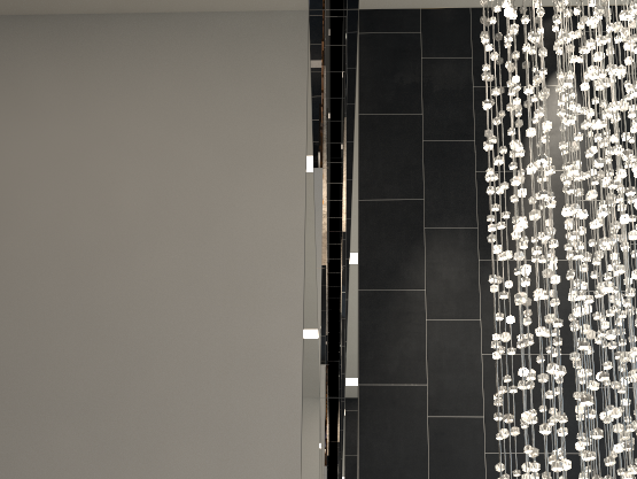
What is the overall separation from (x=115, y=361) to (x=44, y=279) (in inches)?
25.8

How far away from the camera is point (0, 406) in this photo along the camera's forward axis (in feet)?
17.3

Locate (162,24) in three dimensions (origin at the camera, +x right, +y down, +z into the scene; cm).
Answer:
(-94, -123, 650)

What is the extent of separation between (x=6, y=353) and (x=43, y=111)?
5.04 feet

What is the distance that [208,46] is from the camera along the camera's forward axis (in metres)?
6.41

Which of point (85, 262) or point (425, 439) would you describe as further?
point (85, 262)

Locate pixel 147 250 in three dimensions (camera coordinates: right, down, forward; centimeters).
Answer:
(-96, 6, 572)

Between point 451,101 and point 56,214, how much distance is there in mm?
2360

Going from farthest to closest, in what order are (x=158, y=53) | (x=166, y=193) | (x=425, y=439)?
(x=158, y=53) > (x=166, y=193) > (x=425, y=439)

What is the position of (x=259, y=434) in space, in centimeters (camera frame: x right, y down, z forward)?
(-31, 100, 516)

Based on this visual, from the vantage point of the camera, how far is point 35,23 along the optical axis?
257 inches

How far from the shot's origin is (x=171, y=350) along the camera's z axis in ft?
17.8

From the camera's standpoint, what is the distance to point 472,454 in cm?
509

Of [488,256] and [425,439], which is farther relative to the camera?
[488,256]

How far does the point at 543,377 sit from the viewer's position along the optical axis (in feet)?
12.9

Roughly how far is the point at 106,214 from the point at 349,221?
138 centimetres

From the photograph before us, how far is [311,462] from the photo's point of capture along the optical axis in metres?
5.07

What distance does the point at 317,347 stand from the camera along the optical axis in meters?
5.41

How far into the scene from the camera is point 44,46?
6.44 m

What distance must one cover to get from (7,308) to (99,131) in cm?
121

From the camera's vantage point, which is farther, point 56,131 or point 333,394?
point 56,131

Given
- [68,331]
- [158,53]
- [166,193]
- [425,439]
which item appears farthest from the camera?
[158,53]

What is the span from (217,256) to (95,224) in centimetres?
73
